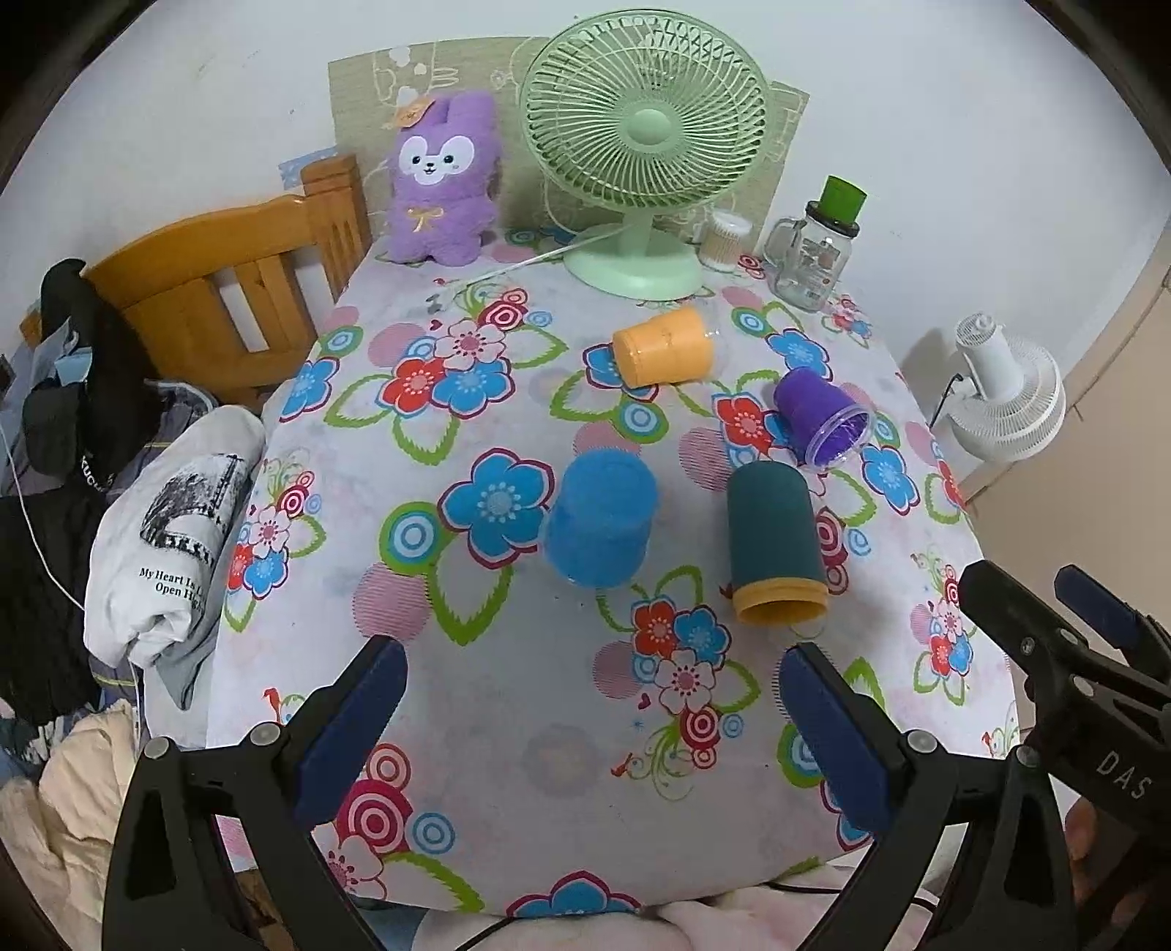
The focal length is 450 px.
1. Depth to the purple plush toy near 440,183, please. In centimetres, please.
38.6 cm.
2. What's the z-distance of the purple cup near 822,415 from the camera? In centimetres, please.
33.0 cm.
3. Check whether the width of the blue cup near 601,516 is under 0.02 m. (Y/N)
N.
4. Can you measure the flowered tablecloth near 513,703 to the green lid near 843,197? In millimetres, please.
606 mm.
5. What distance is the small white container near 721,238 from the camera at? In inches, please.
19.2 in.
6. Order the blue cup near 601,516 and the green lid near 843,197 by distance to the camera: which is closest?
The blue cup.
